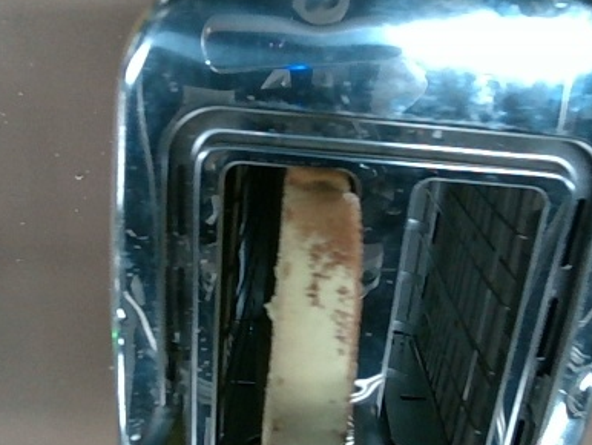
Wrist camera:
- checking depth order, pixel (x=345, y=339) or pixel (x=48, y=341) nearer the camera?
1. pixel (x=345, y=339)
2. pixel (x=48, y=341)
- 1
- Could you check if pixel (x=101, y=168) is closer to the camera than 490 mm?
1. Yes
2. No
- 1
- What depth does the camera see pixel (x=490, y=296) at?
1. 206 mm
2. 104 mm
- 1
- Depth comparison between pixel (x=258, y=431) and pixel (x=103, y=100): which is farther?
1. pixel (x=103, y=100)
2. pixel (x=258, y=431)
- 1
- How far from pixel (x=103, y=100) is pixel (x=258, y=431)?
1. 212 mm
2. 148 mm
- 1
- Looking at this photo, what's the depth of pixel (x=374, y=418)?
1. 234 mm
2. 91 mm
3. 146 mm
- 3
